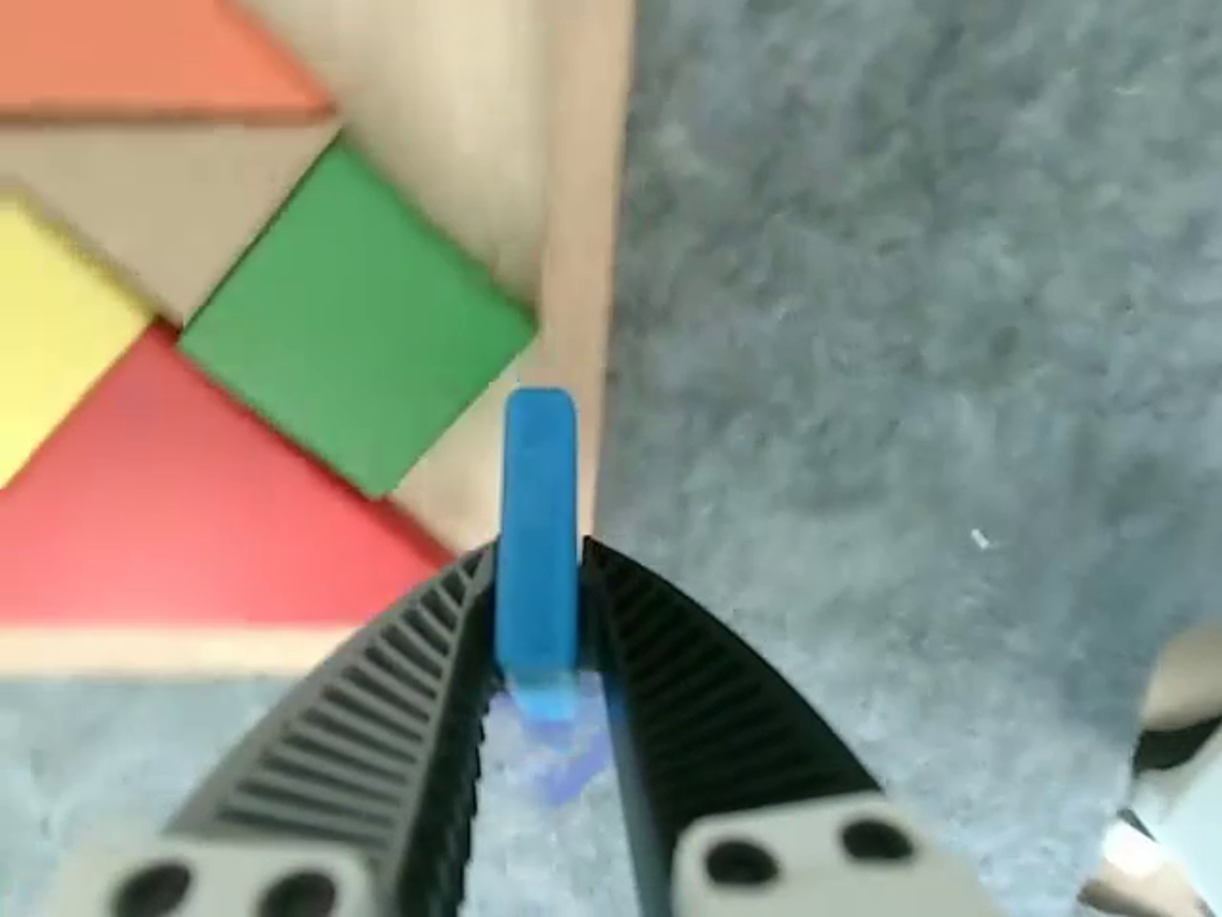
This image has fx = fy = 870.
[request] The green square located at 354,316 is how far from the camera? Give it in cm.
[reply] Depth: 11.6 centimeters.
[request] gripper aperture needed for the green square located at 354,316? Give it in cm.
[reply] Maybe 3.5 centimeters.
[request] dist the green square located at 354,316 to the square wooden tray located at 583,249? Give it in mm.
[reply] Straight line: 32 millimeters.
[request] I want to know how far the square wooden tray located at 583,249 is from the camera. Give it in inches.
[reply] 4.6 inches from the camera.
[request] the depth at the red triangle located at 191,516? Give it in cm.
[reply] Its depth is about 12.8 centimeters.
